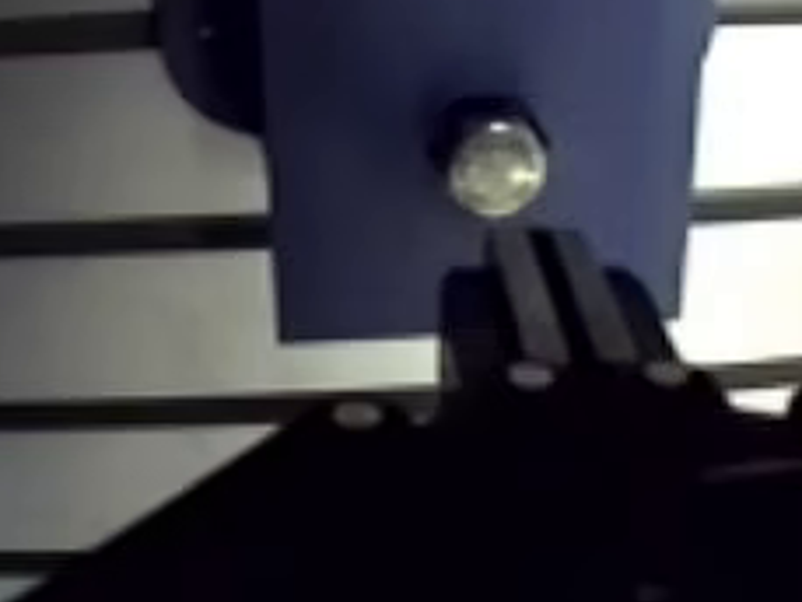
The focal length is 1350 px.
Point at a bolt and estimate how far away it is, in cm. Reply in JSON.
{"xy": [495, 155], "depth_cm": 21.7}
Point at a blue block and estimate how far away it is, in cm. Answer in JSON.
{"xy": [365, 43], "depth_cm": 21.8}
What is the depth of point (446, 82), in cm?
22.1
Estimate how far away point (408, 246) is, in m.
0.232
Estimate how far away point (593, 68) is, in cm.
22.0
